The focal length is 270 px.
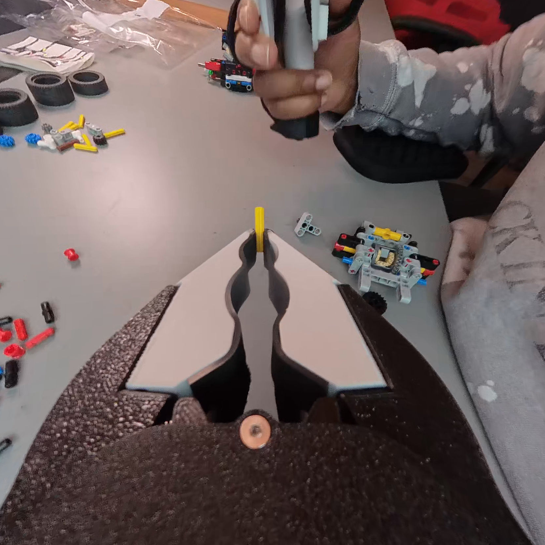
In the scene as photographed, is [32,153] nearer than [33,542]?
No

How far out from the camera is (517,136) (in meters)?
0.312

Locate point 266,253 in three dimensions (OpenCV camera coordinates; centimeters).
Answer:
(-0.4, -1.0, 12.9)

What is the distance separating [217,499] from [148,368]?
1.37 inches

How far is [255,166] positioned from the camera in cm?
30.9

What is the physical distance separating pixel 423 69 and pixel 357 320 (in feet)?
1.113

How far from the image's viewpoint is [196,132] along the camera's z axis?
32.7cm

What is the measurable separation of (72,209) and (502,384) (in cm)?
36.3

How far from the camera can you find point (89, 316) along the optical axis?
0.609 ft

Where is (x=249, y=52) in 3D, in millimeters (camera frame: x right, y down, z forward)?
(-15, -141, 163)

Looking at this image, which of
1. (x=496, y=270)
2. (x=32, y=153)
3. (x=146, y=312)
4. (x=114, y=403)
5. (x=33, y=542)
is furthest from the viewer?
(x=32, y=153)

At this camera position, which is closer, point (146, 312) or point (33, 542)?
point (33, 542)

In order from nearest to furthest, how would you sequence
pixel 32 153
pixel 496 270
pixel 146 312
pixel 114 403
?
pixel 114 403, pixel 146 312, pixel 496 270, pixel 32 153

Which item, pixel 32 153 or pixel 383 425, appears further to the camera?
pixel 32 153

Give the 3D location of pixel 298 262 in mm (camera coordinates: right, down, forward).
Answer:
(10, -5, 109)

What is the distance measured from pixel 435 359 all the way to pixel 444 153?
0.940 ft

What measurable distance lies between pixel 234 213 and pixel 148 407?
222mm

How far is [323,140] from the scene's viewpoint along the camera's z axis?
364mm

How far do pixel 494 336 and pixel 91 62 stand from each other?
0.591m

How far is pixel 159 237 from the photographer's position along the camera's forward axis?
9.14 inches

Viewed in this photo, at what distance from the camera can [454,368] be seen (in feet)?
0.700

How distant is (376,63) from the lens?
0.268 m

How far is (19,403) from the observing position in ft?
0.501
